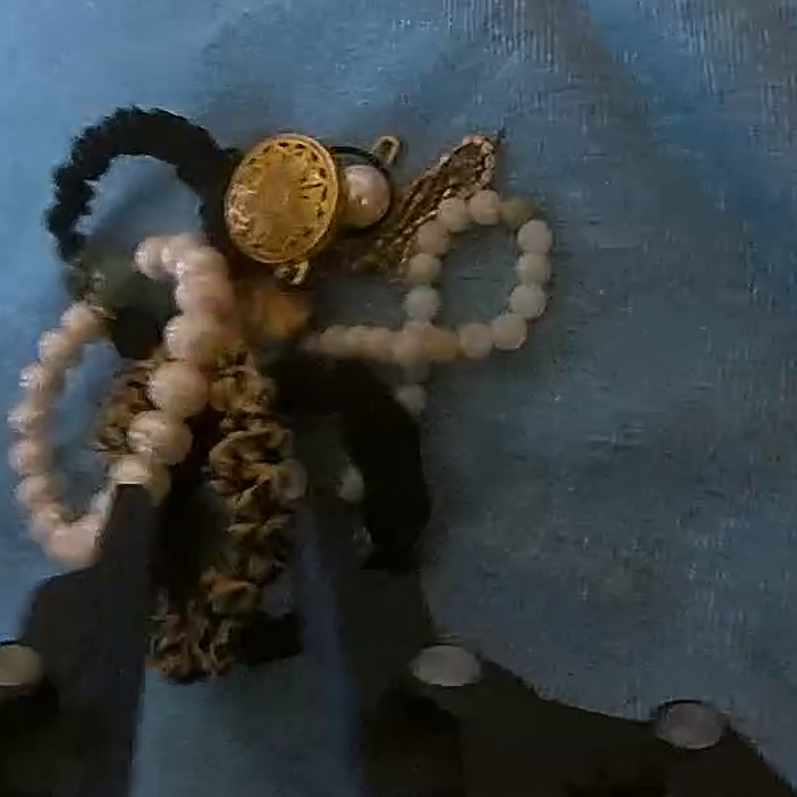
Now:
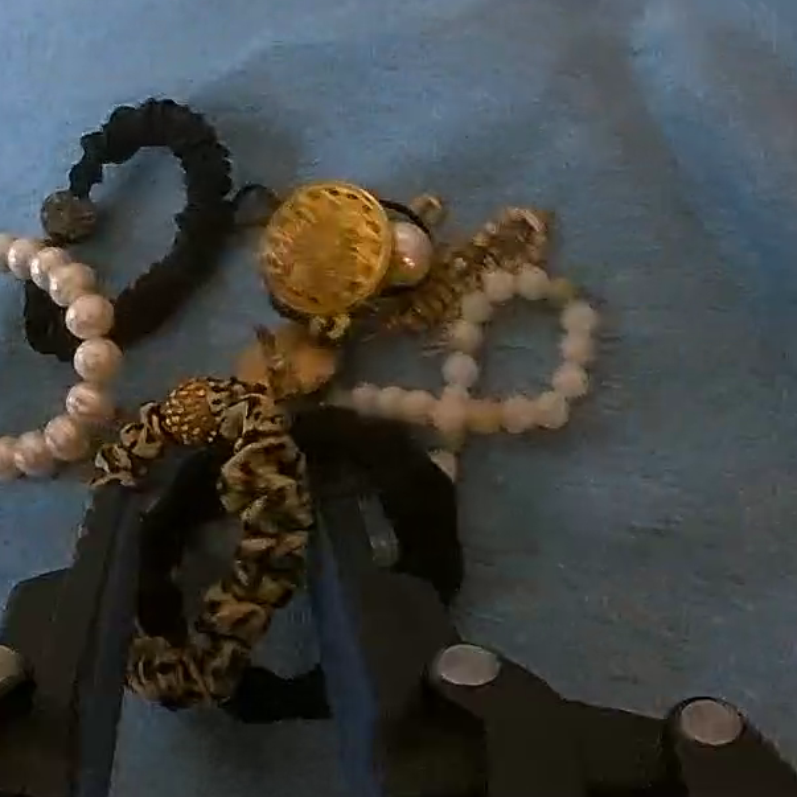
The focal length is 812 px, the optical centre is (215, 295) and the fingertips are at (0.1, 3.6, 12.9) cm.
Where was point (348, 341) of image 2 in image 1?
[314, 286]
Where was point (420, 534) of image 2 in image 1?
[386, 482]
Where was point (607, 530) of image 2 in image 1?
[573, 449]
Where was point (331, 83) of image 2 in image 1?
[294, 44]
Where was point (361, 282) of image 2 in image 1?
[315, 227]
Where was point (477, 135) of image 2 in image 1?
[431, 72]
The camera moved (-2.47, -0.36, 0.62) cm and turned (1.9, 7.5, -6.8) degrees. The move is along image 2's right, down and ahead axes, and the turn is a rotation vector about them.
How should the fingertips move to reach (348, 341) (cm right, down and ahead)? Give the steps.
In image 1: (314, 286)
Lens distortion: small
With the camera's turn undone = (314, 286) rotated by (-1.9, -7.5, 6.8) degrees = (206, 318)
Parallax in x = 206 - 348 = -142 px
Pixels from centre = 206 - 215 = -9 px
Depth = (focal length × move right - pixels from centre × move ahead) / parallax = (812 × (-2.47) - (-9) × 0.62) / (-142) = (-2005.64 - (-5.58)) / (-142) = -2000.06 / (-142) = 14.1 cm
Right of the camera = (x - centre x) × depth / focal length = (348 - 215) × 14.1 / 812 = 2.3 cm
Down from the camera = (y - centre y) × depth / focal length = (341 - 295) × 14.1 / 812 = 0.8 cm
From the fingertips = (right, down, depth) - fingertips = (2.3, 0.8, 14.1) - (0.1, 3.6, 12.9) = (2.2, -2.8, 1.2) cm
Between the fingers? no
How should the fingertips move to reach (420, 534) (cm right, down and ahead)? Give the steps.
In image 1: (386, 482)
Lens distortion: large, but it mostly cancels out here
With the camera's turn undone = (386, 482) rotated by (-1.9, -7.5, 6.8) degrees = (254, 520)
Parallax in x = 254 - 420 = -166 px
Pixels from centre = 254 - 215 = 39 px
Depth = (focal length × move right - pixels from centre × move ahead) / parallax = (812 × (-2.47) - 39 × 0.62) / (-166) = (-2005.64 - 24.18) / (-166) = -2029.82 / (-166) = 12.2 cm
Right of the camera ≈ 3.3 cm
Down from the camera ≈ 3.8 cm
From the fingertips = (right, down, depth) - fingertips = (3.3, 3.8, 12.2) - (0.1, 3.6, 12.9) = (3.2, 0.2, -0.7) cm
Between the fingers? maybe
